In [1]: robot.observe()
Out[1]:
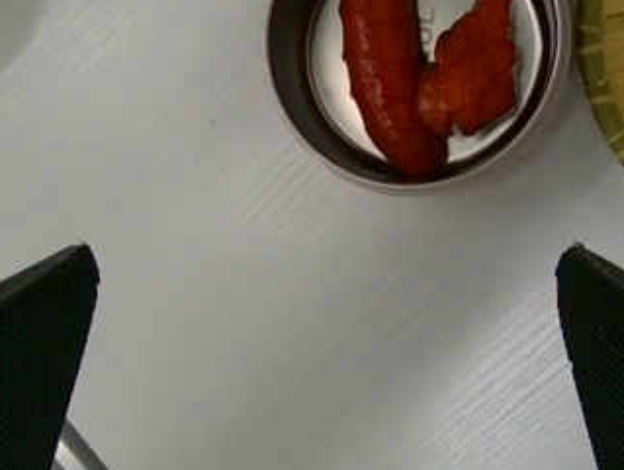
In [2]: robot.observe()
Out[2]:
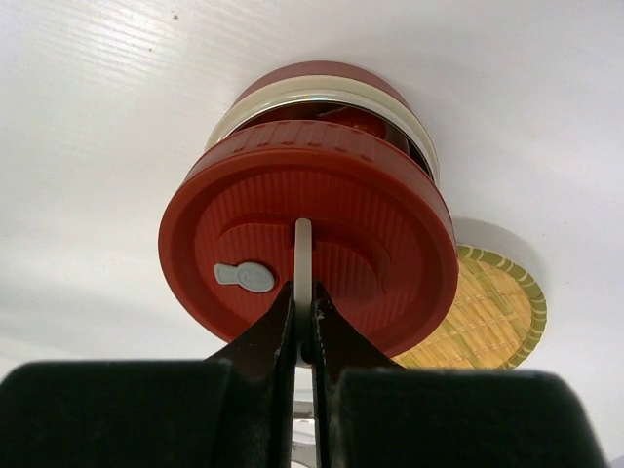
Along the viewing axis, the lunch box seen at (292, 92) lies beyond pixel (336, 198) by two centimetres.
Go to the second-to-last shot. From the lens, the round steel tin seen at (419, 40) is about thirty-one centimetres away.
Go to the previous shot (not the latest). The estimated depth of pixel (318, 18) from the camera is thirty-two centimetres.
